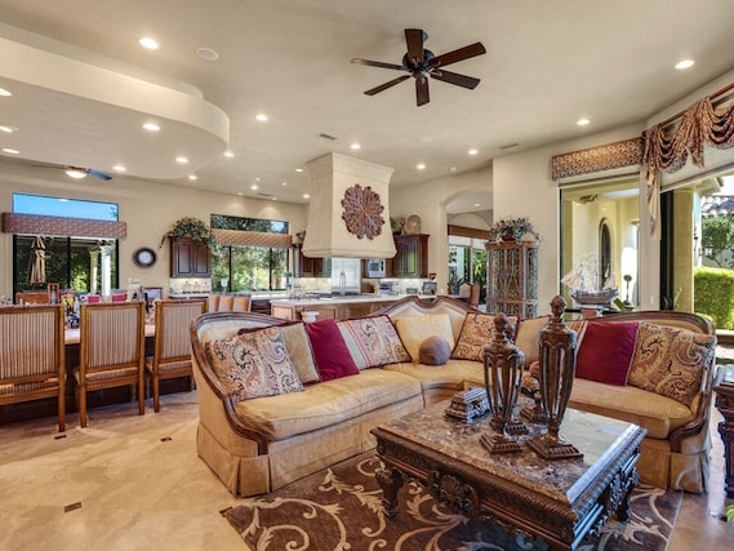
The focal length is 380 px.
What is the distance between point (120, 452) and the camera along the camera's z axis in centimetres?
283

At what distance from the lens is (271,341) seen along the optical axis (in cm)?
272

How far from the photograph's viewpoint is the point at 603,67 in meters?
3.60

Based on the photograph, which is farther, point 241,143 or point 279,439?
point 241,143

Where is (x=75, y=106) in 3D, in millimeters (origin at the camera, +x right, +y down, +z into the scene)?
(-2445, -1419, 3296)

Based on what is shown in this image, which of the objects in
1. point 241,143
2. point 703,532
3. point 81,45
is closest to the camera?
point 703,532

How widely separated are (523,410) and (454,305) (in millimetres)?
2111

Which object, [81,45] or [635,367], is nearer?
[635,367]

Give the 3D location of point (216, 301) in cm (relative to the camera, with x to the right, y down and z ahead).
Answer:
(-239, 41, 615)

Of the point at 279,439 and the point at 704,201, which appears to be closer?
the point at 279,439

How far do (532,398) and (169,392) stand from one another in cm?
377

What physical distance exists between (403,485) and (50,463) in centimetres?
242

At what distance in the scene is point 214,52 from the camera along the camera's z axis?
3.39 meters

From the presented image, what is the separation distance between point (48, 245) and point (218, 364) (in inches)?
280

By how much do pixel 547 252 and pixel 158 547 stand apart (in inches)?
226

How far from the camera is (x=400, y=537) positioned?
1.84 meters

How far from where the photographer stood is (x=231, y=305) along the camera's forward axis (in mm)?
5745

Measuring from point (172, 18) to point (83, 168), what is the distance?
3.59m

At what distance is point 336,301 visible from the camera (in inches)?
231

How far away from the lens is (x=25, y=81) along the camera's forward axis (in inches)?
115

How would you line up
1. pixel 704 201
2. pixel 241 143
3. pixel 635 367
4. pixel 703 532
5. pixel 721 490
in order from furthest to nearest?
pixel 241 143, pixel 704 201, pixel 635 367, pixel 721 490, pixel 703 532

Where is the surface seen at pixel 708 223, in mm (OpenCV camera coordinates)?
(4032, -606, 4347)

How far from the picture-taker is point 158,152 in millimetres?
4582
